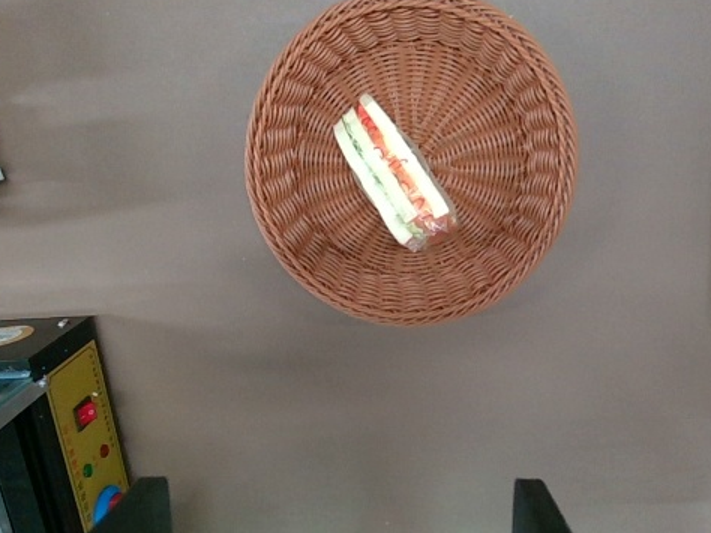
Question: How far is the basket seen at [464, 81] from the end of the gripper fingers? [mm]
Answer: about 448 millimetres

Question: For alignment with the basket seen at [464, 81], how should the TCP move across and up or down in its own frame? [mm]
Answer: right by 82 millimetres and up by 187 millimetres

